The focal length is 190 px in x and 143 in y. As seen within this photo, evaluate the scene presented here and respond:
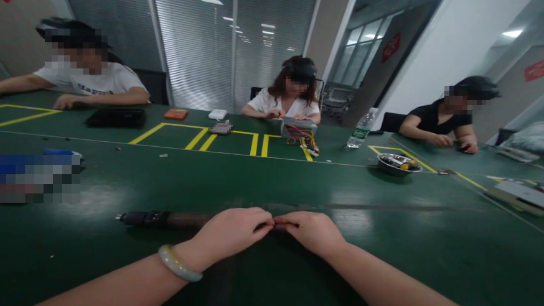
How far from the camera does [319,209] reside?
442 mm

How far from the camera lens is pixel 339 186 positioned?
1.873 feet

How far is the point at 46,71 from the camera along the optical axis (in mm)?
930

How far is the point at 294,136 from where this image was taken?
837mm

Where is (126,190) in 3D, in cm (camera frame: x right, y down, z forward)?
(-32.6, 11.3, 43.4)

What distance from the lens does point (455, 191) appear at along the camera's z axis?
62.5cm

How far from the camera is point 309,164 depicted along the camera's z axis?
2.239 ft

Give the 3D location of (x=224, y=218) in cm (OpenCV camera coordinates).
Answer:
(-7.5, 13.8, 28.8)

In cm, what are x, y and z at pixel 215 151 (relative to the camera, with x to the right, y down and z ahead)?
(-19.4, -0.4, 68.8)

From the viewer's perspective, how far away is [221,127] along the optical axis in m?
0.908

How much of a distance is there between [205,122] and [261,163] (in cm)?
48.7

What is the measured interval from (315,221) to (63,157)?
0.659 meters

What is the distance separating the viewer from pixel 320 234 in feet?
0.938

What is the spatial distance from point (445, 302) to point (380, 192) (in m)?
0.402

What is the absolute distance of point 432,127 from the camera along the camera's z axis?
4.523ft

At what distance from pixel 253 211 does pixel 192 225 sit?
0.361ft

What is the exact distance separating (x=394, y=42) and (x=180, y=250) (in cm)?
348.8

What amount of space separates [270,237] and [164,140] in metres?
0.605
